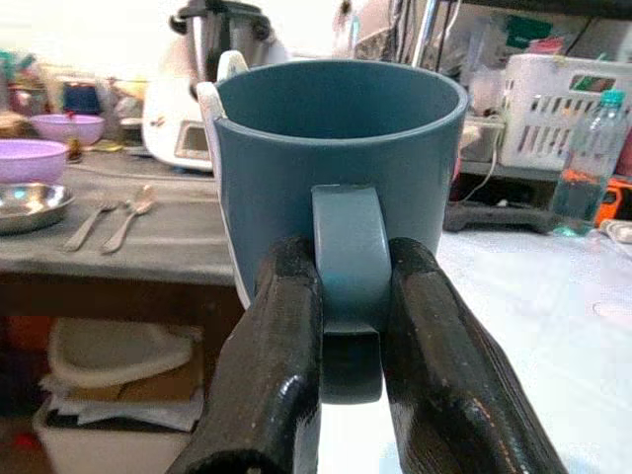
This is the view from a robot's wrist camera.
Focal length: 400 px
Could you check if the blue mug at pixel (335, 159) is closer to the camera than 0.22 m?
Yes
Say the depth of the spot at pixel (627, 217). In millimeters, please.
Approximately 697 mm
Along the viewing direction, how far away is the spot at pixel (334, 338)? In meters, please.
Approximately 0.085 m
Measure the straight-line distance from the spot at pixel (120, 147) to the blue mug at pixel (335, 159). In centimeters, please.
Approximately 101.0 cm
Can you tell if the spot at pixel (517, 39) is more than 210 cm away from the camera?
No
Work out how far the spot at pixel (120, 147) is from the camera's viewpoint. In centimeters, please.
Approximately 96.1 cm
